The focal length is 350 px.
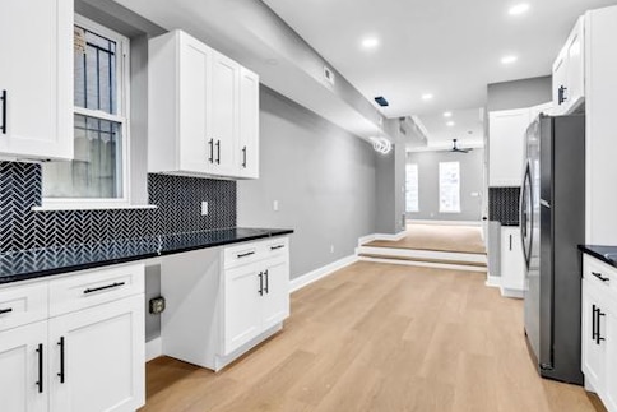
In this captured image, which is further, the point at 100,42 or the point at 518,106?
the point at 518,106

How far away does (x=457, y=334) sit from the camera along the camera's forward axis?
10.8 feet

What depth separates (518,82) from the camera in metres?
5.01

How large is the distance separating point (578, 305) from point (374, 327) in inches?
64.1

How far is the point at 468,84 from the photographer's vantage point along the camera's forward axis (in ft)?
17.1

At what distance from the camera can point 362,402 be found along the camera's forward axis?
2167mm

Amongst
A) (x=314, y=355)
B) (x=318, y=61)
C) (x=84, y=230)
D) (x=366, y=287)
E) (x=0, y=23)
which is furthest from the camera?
(x=366, y=287)

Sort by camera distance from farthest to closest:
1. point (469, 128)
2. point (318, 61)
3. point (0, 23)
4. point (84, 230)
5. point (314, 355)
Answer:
point (469, 128)
point (318, 61)
point (314, 355)
point (84, 230)
point (0, 23)

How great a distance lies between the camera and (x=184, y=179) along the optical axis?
2955mm

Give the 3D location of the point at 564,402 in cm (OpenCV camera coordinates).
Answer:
(157, 121, 223)

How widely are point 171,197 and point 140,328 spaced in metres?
1.25

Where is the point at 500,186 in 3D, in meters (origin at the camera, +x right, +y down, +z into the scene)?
(2.57, -0.26, 4.84)

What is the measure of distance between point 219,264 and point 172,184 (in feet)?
2.79

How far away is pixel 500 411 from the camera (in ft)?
6.93

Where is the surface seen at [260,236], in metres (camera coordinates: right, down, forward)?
(-0.40, 0.25, 2.84)

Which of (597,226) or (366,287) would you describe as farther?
(366,287)

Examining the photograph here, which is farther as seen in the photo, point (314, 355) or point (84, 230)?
point (314, 355)

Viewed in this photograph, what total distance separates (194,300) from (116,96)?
1674 mm

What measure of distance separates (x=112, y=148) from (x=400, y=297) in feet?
11.8

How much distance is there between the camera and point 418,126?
9352 millimetres

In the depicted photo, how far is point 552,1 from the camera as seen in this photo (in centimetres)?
311

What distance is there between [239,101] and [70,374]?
2.29 metres

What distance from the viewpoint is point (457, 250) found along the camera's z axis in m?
6.59
